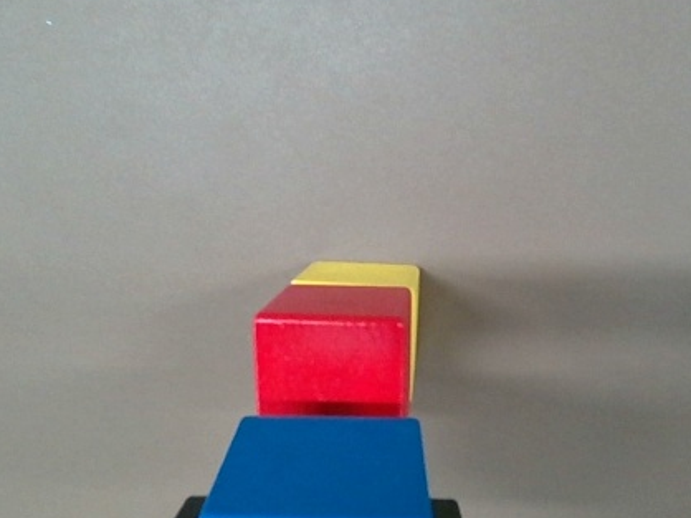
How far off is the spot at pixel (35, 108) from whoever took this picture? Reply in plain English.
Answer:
Its depth is about 30.6 cm.
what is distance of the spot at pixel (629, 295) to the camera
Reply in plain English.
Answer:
About 28.0 cm.
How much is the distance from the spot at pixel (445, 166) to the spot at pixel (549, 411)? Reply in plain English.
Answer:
Somewhere around 12.4 cm.
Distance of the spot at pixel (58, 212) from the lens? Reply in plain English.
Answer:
Roughly 31.3 cm.
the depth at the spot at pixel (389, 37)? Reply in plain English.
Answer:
Its depth is about 27.7 cm.
